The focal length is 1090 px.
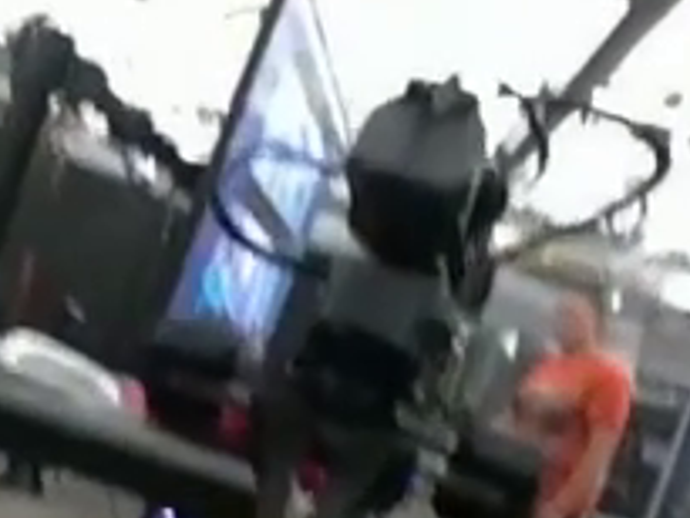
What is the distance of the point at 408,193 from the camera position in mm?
499

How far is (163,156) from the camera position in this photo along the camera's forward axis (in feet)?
4.551

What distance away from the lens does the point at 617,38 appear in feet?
16.322

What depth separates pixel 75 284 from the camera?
4.747 meters

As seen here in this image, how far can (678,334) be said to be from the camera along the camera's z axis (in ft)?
16.313

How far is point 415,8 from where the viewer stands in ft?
16.616

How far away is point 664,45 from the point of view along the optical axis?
5007 mm

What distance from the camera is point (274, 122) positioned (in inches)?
49.25

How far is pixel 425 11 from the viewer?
5047mm

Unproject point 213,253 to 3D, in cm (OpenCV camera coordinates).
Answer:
(-14.6, -0.5, 119.6)
